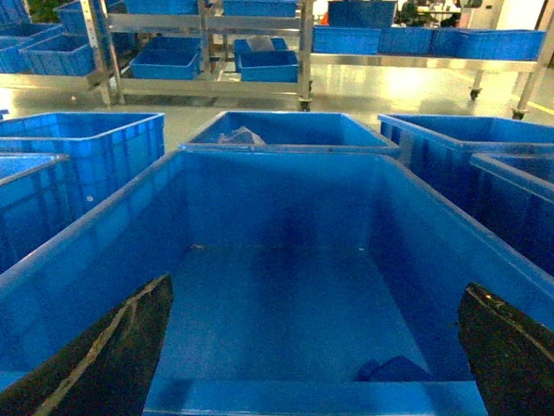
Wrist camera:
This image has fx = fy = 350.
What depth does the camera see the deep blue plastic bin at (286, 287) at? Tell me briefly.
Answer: The deep blue plastic bin at (286, 287) has a depth from the camera of 46.6 cm.
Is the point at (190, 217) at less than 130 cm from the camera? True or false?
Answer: True.
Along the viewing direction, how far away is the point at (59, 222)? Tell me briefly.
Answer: The range from the camera to the point at (59, 222) is 46.2 cm.
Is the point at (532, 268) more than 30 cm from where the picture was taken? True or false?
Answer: False.
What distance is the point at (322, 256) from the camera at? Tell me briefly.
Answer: The depth of the point at (322, 256) is 53.1 cm.
